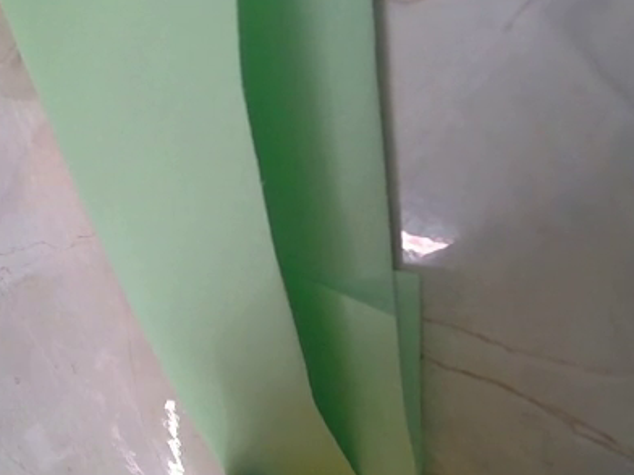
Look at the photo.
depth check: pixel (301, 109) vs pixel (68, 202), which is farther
pixel (68, 202)
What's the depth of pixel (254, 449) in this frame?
8.3 centimeters
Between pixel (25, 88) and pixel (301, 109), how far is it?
4.8 centimeters
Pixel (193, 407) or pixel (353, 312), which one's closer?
pixel (353, 312)
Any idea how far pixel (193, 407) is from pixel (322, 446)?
2.3 centimeters
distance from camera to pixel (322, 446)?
7.6 centimeters
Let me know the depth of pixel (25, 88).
8.7 centimeters
